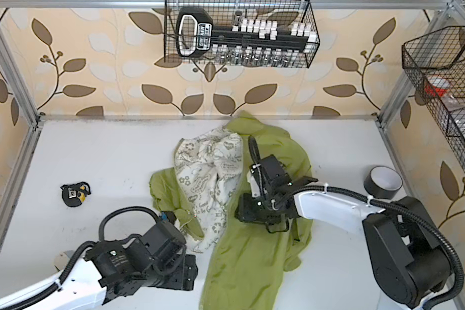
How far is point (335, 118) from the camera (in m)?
1.267
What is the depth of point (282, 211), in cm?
71.6
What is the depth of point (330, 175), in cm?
106.7
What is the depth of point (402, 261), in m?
0.500
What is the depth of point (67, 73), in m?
1.128
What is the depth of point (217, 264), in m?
0.911
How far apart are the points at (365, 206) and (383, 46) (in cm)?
68.8
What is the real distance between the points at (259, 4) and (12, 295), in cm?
82.5
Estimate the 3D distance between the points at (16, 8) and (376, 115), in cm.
116.5
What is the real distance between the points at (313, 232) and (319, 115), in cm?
46.5
